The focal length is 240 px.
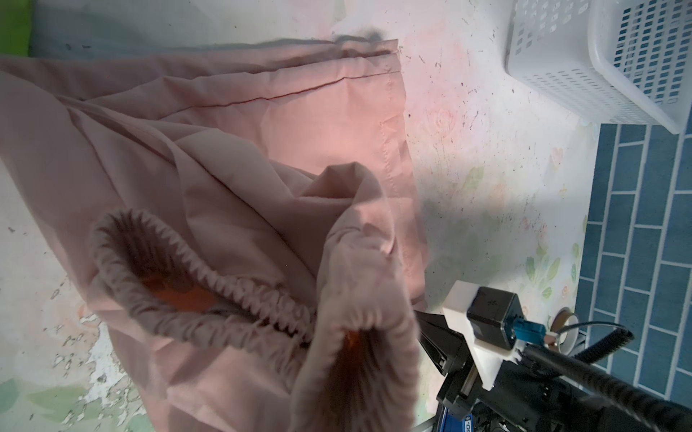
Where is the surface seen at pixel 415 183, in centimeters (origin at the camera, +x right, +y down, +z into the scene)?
(9.6, -5.7, 30.1)

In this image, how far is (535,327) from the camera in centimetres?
16.5

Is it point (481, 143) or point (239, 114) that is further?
point (481, 143)

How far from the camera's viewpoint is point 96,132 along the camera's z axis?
144 millimetres

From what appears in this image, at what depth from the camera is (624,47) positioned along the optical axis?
15.79 inches

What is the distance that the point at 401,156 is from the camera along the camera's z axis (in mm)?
279

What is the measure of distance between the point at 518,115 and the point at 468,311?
0.35 m

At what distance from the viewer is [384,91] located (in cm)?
25.4

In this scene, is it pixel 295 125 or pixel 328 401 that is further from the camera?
pixel 295 125

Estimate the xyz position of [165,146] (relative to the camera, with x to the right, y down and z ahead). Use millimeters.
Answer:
(-109, -51, 154)

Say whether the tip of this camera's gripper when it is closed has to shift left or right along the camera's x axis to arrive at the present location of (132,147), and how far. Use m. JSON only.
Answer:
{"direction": "left", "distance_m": 0.128}

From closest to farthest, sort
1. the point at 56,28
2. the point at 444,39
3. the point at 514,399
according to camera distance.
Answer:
the point at 56,28 → the point at 514,399 → the point at 444,39

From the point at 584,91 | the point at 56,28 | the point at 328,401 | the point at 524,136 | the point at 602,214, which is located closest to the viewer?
the point at 328,401

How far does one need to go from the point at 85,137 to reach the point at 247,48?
0.13 meters

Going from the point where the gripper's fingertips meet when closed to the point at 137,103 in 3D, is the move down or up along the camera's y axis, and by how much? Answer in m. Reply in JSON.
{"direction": "up", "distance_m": 0.132}

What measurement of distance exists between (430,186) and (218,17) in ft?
0.88

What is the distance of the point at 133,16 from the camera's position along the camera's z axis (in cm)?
16.5

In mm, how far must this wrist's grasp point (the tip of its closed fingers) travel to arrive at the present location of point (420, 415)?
354

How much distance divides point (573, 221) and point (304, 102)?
606 millimetres

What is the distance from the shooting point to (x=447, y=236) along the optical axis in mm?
342

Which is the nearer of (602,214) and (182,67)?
(182,67)

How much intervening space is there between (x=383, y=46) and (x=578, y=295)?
0.72m

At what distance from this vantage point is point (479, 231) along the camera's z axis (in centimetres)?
37.4

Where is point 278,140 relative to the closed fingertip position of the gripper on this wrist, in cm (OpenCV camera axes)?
(-5.1, -12.5, 11.5)

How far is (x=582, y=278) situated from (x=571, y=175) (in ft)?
0.86

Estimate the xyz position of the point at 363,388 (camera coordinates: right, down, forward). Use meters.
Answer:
(0.008, 0.044, 0.074)

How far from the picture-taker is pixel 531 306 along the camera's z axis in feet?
1.55
